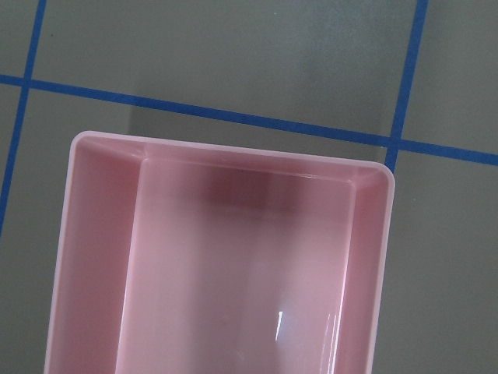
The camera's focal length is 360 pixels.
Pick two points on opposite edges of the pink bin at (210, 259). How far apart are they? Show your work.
Physical size ≈ 24.6 cm
Edge pixels: (59, 251), (380, 286)
Size in pixels = √((380 − 59)² + (286 − 251)²) = 323 px
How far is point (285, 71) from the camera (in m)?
0.363
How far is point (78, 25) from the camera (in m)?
0.399
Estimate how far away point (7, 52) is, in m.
0.413
